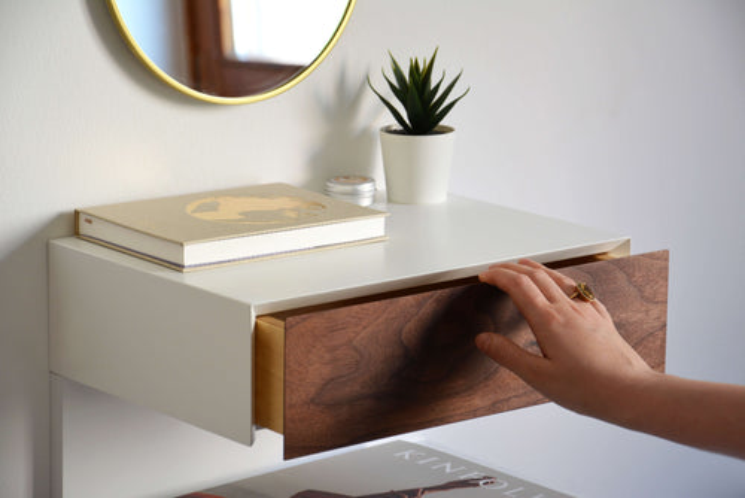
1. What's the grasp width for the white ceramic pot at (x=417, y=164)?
0.2 feet.
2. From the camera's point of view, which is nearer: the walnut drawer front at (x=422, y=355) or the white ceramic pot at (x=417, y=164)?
The walnut drawer front.
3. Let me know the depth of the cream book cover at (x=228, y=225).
4.0 feet.
